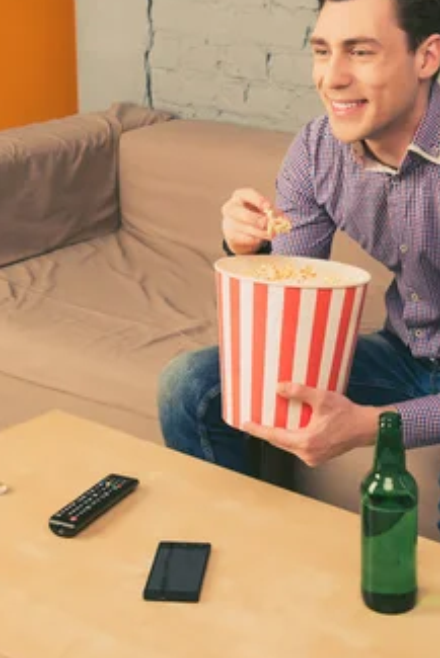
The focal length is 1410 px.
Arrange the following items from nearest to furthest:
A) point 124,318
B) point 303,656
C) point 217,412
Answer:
point 303,656, point 217,412, point 124,318

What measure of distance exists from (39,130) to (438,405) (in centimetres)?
154

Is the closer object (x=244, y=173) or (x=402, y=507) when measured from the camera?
(x=402, y=507)

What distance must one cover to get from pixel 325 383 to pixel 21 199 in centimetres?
145

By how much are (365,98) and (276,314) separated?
39 centimetres

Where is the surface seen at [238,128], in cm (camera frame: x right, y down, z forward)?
(4, -44, 309)

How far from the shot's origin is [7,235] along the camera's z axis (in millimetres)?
2976

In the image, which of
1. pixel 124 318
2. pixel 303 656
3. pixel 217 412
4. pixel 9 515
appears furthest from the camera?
pixel 124 318

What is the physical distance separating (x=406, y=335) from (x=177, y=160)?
1.06 metres

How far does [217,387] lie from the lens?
209cm

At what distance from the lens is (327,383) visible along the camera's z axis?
1.69 meters

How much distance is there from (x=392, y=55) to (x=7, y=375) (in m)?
1.08

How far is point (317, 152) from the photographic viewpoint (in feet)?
6.80

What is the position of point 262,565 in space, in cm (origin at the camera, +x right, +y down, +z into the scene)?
(5, 27, 161)

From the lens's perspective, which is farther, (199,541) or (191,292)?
(191,292)

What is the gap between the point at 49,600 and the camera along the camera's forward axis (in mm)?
1562

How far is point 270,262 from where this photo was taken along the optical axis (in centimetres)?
175

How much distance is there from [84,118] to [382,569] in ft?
6.23

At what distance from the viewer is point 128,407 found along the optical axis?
94.6 inches

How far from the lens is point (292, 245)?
2.12 m

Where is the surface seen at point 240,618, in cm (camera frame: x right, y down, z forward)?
(2, 30, 151)

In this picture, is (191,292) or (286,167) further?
(191,292)

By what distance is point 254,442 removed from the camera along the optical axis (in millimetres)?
2113
